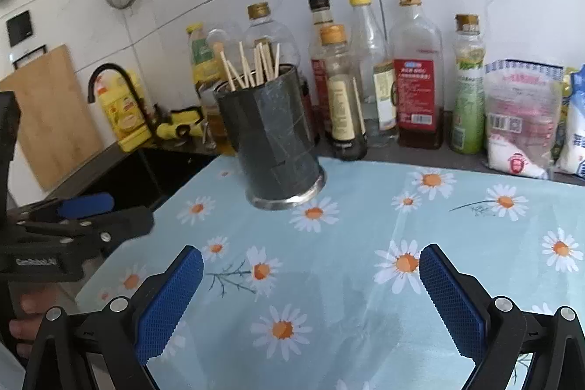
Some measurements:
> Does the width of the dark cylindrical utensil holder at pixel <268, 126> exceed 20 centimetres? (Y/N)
N.
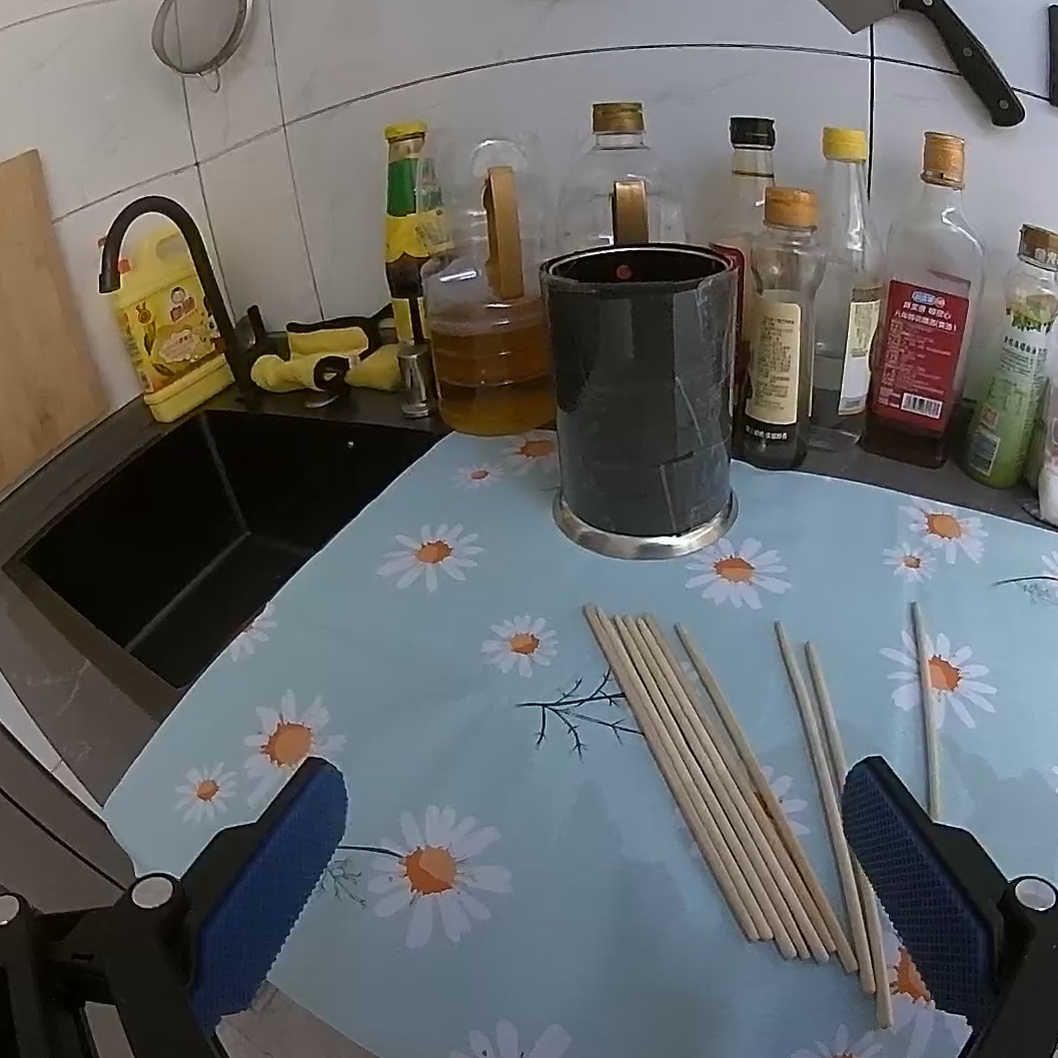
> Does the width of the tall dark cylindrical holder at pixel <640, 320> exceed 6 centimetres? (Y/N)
Y.
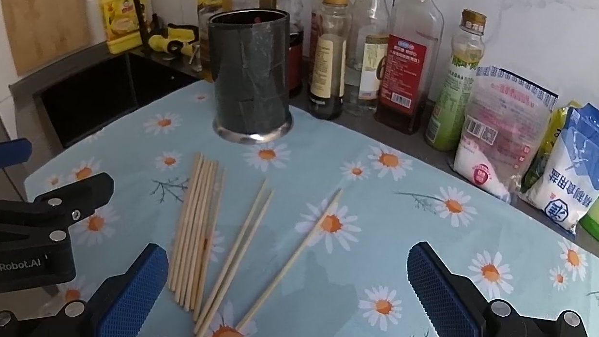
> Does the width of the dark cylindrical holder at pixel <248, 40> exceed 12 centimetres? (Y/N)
N.
